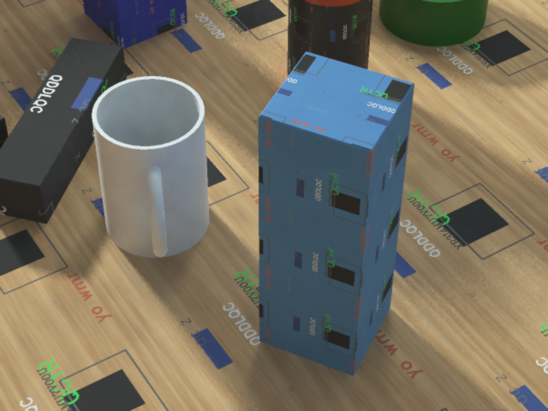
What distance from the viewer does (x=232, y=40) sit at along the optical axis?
1.117 meters

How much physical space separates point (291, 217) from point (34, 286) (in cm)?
23.6

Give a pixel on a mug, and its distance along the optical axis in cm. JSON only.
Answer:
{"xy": [154, 167], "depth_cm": 86.1}

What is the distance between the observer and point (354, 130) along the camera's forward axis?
717mm

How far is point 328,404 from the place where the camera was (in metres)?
0.835

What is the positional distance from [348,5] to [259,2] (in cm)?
19.6

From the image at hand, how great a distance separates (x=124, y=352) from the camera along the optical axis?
0.865 metres

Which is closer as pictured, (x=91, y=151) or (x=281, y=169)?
(x=281, y=169)

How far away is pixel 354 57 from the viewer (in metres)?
1.020

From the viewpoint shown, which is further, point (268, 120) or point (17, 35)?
point (17, 35)

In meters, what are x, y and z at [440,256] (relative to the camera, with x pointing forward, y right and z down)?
(0.931, 0.124, 0.038)

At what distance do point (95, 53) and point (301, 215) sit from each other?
0.345 meters

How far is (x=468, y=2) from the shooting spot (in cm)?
108.7

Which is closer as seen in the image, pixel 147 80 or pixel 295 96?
pixel 295 96

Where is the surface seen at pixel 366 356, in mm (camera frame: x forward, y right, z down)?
(864, 64, 105)

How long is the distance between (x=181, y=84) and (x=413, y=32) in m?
0.288

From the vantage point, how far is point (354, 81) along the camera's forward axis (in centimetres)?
74.9

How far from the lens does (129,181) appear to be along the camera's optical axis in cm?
87.7
